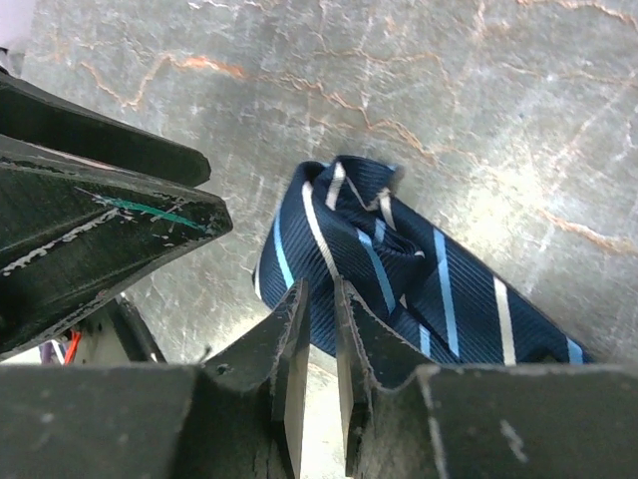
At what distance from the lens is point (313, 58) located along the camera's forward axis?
0.182 metres

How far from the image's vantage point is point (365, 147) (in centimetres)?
16.7

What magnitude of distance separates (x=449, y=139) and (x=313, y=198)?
0.050m

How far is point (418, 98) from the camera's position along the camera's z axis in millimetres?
152

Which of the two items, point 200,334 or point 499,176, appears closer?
point 499,176

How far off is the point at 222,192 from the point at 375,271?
0.363ft

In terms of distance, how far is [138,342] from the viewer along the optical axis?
0.910 ft

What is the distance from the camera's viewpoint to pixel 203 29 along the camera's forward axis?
22.9 cm

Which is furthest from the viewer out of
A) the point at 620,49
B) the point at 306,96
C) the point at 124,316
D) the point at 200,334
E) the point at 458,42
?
the point at 124,316

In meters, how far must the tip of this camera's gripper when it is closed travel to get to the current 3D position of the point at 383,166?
0.051

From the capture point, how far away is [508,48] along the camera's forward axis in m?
0.133

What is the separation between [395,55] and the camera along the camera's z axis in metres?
0.158

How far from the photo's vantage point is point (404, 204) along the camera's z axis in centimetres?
15.7

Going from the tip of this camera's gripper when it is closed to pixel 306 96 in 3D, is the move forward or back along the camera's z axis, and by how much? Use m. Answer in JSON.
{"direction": "forward", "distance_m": 0.036}

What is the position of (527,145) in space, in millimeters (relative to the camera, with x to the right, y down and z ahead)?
(64, -29, 130)

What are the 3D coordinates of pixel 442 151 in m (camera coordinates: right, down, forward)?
(0.042, -0.030, 0.147)

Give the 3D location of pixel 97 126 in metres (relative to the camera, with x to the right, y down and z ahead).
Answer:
(-0.086, -0.044, 0.168)

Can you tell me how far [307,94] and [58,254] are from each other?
11.3cm

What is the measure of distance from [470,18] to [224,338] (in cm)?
18.1

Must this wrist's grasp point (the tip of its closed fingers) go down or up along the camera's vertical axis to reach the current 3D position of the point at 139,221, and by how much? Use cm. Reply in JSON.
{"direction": "up", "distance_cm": 2.3}

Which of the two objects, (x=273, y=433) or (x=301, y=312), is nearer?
(x=273, y=433)

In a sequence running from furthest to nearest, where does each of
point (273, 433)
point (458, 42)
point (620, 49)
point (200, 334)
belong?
point (200, 334), point (458, 42), point (620, 49), point (273, 433)

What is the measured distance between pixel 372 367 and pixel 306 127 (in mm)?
131

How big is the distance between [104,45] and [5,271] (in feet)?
0.774

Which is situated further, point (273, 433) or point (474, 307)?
point (474, 307)

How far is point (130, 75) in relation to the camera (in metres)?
0.280

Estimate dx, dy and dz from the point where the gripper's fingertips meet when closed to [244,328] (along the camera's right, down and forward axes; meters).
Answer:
(-0.038, 0.027, 0.066)
